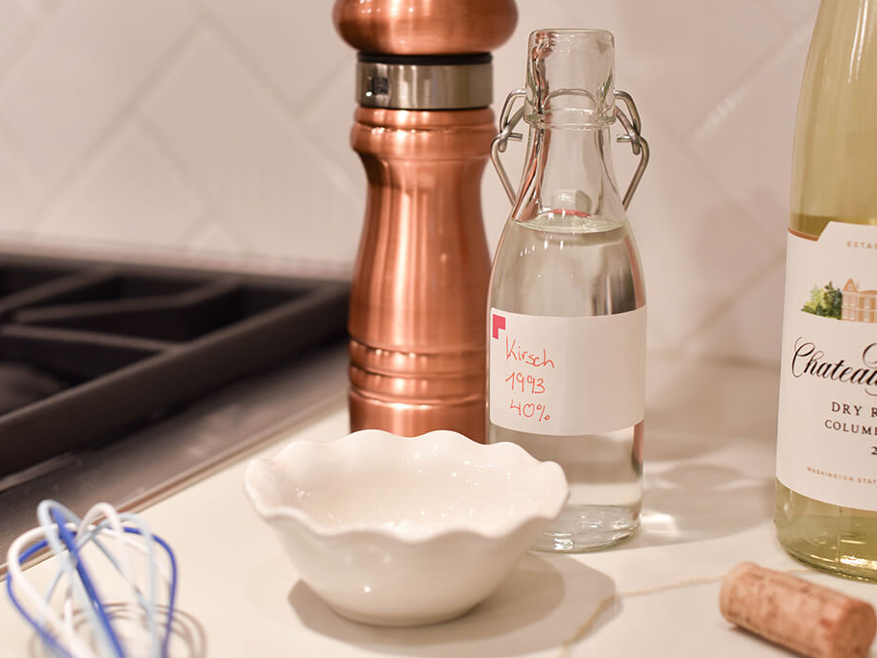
Query: Width of the metal clip seen at 619,114 please. I need it in millimeters.
Result: I'd say 50 millimeters.
Query: What is the real-world size of the swing-top glass bottle seen at 570,292 at its longest? I need it in millimeters.
Result: Roughly 165 millimeters at its longest.
Query: Can the hand, opened 90 millimeters, get around the swing-top glass bottle seen at 570,292? True or false?
Result: True.
Query: What's the real length of the wine cork, longest dimension? I need it in millimeters.
Result: I'd put the wine cork at 45 millimeters.
Query: What's the depth of the metal clip seen at 619,114 in this frame? I need it in millimeters.
Result: Estimated at 552 millimeters.
Query: How big is the white ruffled dipping bowl along its longest side? I need it in millimeters.
Result: Around 87 millimeters, longest side.
Query: How much is the distance from the white ruffled dipping bowl seen at 403,520 to the wine cork seen at 798,615? I need it in millimeters.
Result: approx 128 millimeters
